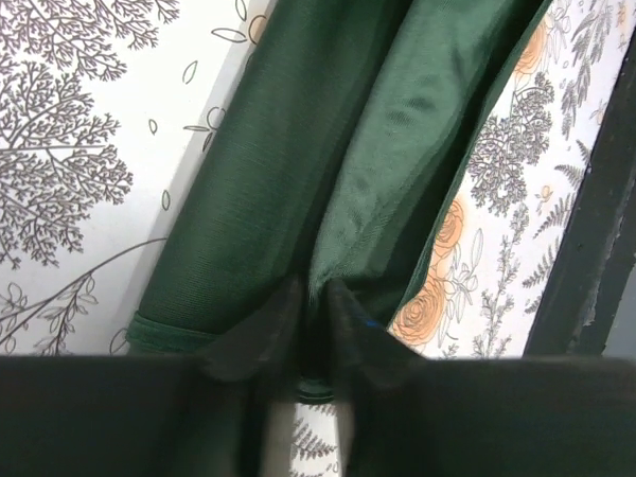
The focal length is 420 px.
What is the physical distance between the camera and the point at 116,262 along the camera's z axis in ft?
0.388

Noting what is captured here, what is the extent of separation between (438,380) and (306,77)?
0.399ft

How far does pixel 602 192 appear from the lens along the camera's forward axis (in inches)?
11.42

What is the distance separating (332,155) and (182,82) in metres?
0.055

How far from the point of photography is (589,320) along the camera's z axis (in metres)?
0.313

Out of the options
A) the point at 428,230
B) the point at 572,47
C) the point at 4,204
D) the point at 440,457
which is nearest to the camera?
the point at 440,457

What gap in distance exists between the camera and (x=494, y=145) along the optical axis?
20.9cm

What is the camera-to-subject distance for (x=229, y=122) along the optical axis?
0.126 metres

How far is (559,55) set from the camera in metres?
0.227

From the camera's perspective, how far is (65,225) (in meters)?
0.109

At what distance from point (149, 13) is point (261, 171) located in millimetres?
53

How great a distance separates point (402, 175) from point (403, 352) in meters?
0.088

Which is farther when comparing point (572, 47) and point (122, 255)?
point (572, 47)

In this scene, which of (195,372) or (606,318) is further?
(606,318)

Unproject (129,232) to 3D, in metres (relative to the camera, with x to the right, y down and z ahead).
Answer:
(-0.054, -0.002, 0.119)

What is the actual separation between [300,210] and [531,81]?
15.7 centimetres

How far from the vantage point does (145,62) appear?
113mm

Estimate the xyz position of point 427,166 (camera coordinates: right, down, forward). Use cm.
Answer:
(4.3, -2.8, 16.2)

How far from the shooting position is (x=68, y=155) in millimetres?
107

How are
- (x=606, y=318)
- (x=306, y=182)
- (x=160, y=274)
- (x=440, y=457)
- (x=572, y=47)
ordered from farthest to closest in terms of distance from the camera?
(x=606, y=318) > (x=572, y=47) > (x=306, y=182) > (x=160, y=274) > (x=440, y=457)

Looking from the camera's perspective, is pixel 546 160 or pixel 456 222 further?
pixel 546 160

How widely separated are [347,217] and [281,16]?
0.068 meters

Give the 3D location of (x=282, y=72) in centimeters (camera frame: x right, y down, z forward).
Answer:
(-1.1, -5.2, 13.0)
